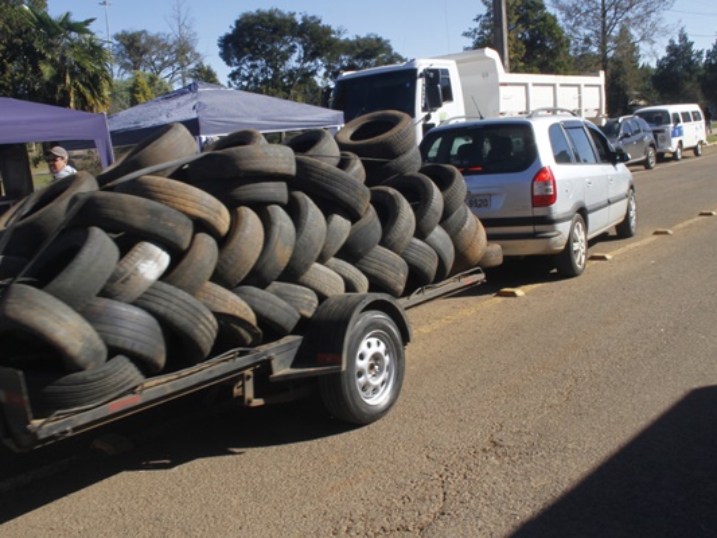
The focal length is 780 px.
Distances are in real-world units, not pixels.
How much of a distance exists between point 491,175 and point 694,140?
26.3 metres

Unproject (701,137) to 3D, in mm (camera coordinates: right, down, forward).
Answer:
(14251, -5449, 32333)

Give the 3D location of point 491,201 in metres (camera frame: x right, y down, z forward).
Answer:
(1.45, -0.74, 8.53)

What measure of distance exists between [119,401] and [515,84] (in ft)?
54.5

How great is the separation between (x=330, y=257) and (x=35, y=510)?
7.52 ft

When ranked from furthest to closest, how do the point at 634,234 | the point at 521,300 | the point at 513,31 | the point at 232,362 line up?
the point at 513,31, the point at 634,234, the point at 521,300, the point at 232,362

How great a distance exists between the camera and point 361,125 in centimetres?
735

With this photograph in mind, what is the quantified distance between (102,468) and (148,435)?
1.64ft

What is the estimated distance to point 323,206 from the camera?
17.7 feet

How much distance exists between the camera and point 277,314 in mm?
4649

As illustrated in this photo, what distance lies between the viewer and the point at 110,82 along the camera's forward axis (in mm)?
25792

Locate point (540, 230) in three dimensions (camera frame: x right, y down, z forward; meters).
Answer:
(1.96, -0.41, 8.42)

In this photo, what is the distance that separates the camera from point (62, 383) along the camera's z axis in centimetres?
363

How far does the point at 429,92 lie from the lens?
1481 cm

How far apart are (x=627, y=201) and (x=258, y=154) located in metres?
7.99

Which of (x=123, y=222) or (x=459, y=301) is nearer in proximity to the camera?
(x=123, y=222)

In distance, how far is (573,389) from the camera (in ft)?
17.8

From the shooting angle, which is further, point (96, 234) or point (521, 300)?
point (521, 300)

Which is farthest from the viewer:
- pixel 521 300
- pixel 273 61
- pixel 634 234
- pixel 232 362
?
pixel 273 61

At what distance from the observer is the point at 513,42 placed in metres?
43.6

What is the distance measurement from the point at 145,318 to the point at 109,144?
9224mm

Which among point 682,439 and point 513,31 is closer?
point 682,439

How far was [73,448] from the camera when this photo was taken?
510 cm
